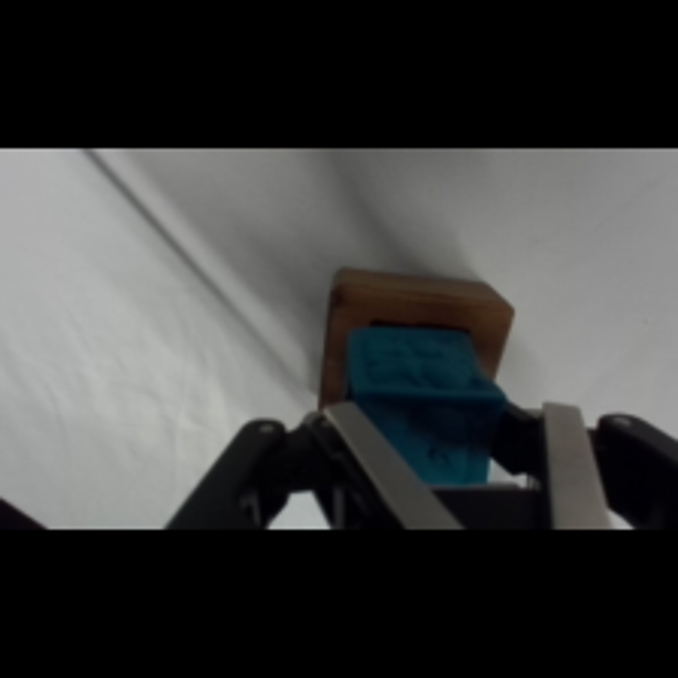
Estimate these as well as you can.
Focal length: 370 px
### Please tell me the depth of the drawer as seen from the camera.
not visible

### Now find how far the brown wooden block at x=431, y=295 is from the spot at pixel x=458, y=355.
about 0.038m

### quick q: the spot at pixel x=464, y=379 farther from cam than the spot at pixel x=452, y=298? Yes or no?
no

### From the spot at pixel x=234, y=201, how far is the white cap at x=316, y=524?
can't see any white cap

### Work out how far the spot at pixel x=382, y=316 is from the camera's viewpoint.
about 0.174m

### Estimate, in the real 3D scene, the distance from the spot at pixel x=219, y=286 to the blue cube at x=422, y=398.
about 0.144m

